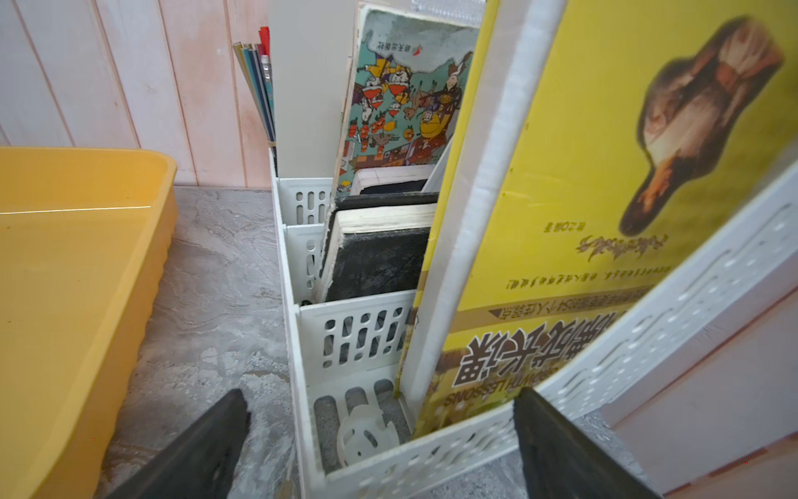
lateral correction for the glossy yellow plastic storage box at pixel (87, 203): left
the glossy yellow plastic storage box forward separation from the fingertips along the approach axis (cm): 24
